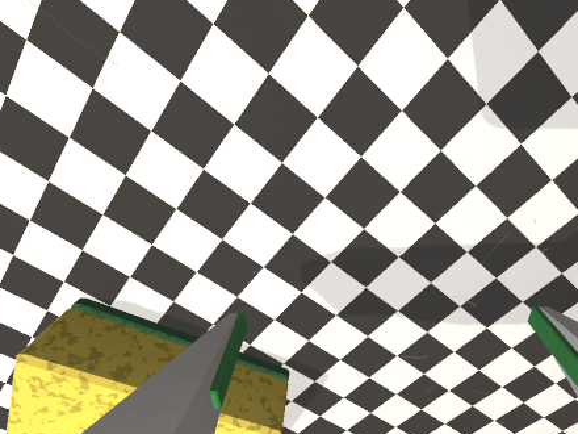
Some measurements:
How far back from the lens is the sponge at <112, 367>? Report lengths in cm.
13.0 cm.
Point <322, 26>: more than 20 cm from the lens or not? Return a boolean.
False
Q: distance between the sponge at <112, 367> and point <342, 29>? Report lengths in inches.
5.6 in.
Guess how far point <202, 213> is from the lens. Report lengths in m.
0.133 m.
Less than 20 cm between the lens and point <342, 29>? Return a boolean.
True
